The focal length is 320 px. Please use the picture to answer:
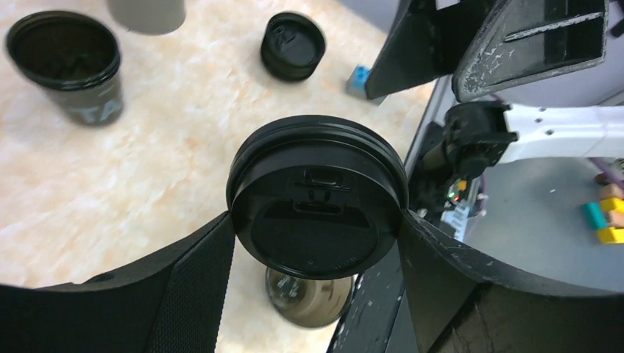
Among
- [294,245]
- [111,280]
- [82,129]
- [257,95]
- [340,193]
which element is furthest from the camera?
[257,95]

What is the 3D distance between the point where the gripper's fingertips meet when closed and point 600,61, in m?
0.160

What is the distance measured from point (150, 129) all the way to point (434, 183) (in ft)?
1.355

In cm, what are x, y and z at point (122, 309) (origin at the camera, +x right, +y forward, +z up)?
(-3.7, 6.0, -2.6)

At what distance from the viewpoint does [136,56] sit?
44.0 centimetres

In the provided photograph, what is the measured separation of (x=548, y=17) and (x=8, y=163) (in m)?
0.488

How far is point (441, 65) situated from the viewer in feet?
0.811

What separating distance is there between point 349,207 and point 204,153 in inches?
13.04

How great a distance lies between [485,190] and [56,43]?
0.625 m

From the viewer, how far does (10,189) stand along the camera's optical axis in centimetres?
33.1

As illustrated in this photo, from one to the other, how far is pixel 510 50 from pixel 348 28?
51.1 centimetres

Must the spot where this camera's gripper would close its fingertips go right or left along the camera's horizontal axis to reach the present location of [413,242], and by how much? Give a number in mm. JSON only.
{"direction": "right", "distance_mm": 37}

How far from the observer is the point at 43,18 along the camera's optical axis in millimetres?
308

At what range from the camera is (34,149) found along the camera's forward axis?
0.353m

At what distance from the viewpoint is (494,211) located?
0.537 m

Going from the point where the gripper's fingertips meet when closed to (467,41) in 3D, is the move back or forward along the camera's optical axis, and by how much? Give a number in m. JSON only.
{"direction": "forward", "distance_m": 0.077}

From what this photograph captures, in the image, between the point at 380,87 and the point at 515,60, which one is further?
the point at 380,87

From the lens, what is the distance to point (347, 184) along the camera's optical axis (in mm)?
123

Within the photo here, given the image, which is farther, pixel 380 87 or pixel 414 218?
pixel 380 87

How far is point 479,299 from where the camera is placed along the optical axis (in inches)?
2.85

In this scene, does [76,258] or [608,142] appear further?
[608,142]

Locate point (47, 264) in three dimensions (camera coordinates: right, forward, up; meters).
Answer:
(-0.271, 0.316, -0.088)

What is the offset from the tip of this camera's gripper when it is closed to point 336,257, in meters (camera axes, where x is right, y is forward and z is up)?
(0.009, 0.001, -0.019)

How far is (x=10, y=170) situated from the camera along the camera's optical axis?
1.107ft

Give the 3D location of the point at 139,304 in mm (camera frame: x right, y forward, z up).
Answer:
(-37, 66, -27)

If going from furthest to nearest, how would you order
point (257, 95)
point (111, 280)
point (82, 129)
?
point (257, 95) → point (82, 129) → point (111, 280)

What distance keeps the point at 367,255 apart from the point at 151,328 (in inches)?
3.92
